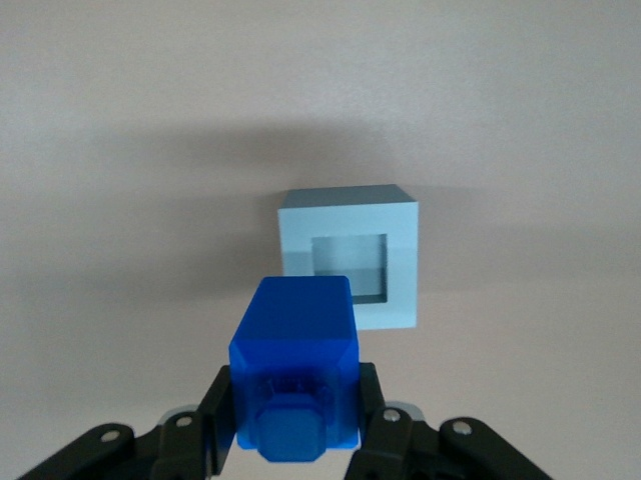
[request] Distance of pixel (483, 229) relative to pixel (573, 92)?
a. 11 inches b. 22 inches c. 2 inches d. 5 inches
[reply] d
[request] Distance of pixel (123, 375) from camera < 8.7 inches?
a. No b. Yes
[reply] a
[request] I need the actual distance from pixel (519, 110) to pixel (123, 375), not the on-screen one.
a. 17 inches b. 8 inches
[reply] a
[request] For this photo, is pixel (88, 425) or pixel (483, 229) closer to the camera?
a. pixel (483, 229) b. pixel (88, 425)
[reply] a
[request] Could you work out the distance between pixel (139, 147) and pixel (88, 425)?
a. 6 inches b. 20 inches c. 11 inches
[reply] c
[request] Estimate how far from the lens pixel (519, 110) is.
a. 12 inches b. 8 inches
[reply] a
